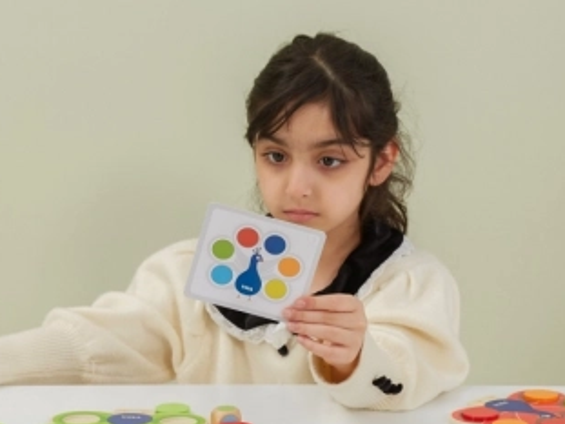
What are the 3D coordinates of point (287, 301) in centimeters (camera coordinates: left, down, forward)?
(-1, 9, 143)

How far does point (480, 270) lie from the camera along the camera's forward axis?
2236 millimetres

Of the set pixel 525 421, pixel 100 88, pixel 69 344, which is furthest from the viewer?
pixel 100 88

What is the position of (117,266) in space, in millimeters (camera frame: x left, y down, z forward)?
(277, 91, 2250)

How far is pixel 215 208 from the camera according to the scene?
4.77 feet

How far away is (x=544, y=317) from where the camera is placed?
2.25m

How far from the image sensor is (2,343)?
5.38 ft

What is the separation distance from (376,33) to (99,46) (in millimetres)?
450

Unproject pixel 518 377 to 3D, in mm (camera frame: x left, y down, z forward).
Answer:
(-397, 278, 2275)

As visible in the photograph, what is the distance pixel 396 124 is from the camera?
6.17 feet

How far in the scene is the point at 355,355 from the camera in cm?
144

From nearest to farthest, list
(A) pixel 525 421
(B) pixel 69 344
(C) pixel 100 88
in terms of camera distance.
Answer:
(A) pixel 525 421
(B) pixel 69 344
(C) pixel 100 88

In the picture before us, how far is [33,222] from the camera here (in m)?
2.20

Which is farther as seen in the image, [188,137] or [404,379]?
[188,137]

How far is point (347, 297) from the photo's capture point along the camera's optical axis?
1423mm

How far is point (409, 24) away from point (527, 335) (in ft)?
1.81

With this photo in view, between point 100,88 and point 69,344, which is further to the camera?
point 100,88

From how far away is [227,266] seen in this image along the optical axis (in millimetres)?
1454

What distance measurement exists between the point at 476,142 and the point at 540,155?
4.2 inches

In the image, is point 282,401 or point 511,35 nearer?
point 282,401

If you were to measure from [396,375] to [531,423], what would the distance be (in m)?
0.15

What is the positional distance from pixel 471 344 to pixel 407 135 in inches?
15.2

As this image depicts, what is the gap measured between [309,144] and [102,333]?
0.37 m
